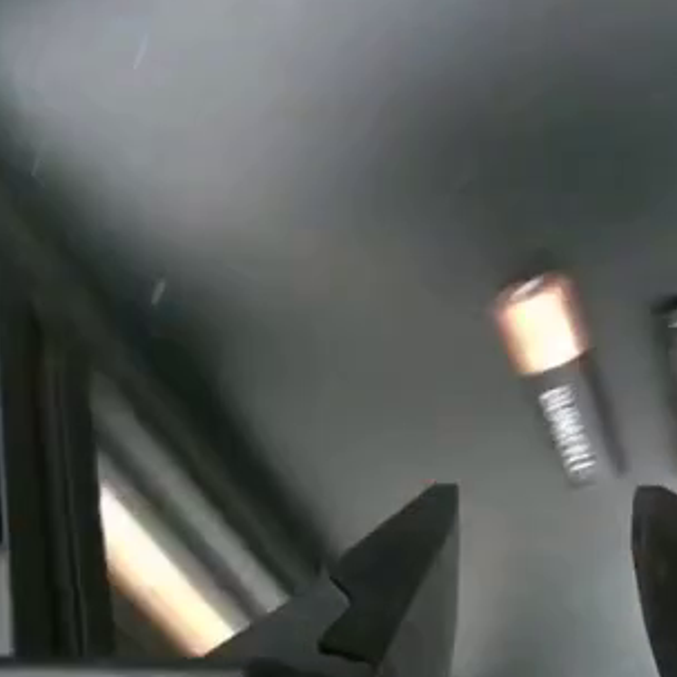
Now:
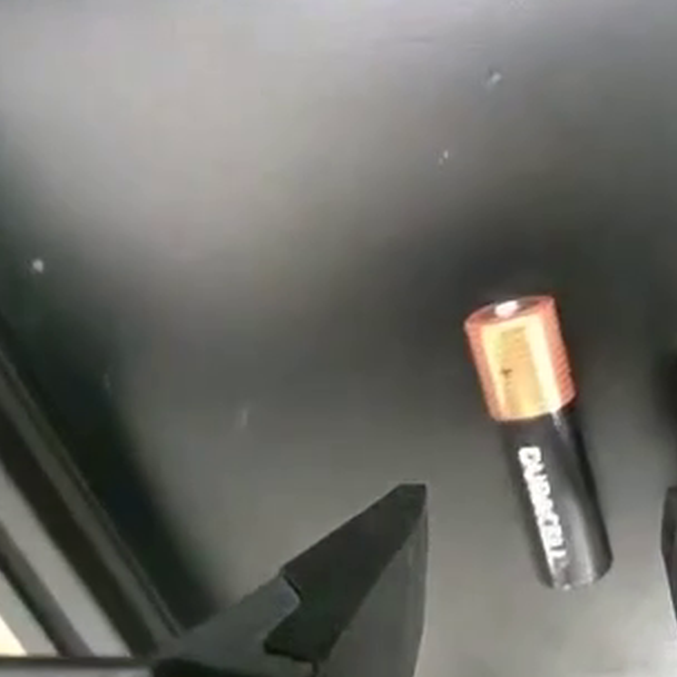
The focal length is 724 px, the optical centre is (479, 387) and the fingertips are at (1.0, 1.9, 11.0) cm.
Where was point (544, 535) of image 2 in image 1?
[572, 449]
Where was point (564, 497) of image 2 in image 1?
[586, 422]
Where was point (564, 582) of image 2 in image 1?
[591, 484]
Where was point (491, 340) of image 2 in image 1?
[516, 309]
